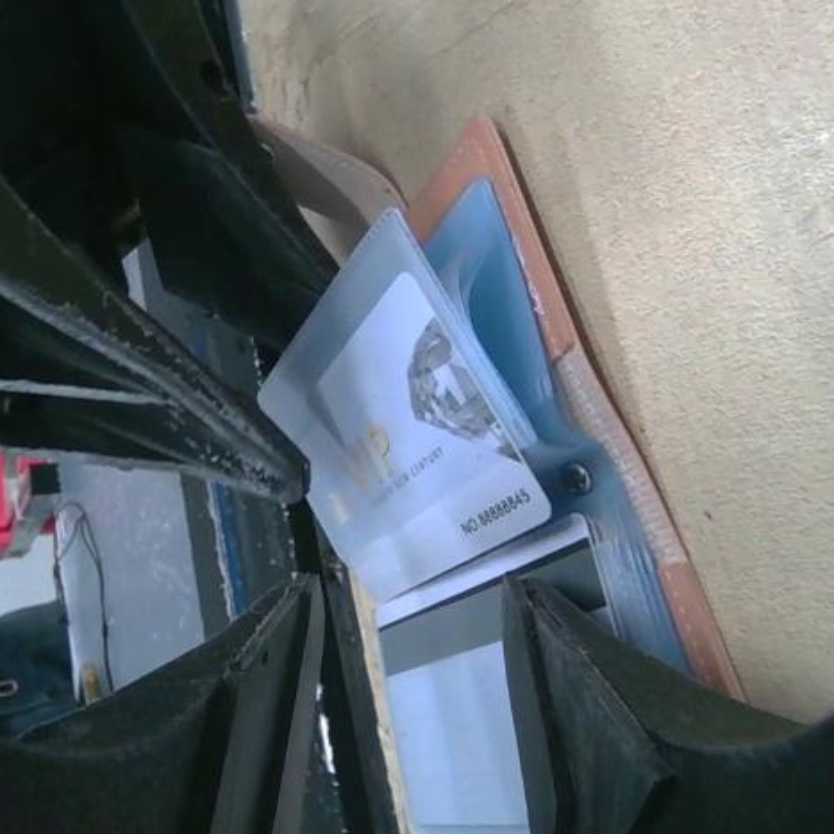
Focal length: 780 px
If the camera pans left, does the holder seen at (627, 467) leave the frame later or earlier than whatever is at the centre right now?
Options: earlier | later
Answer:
earlier
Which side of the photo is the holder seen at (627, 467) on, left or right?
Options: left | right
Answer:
right
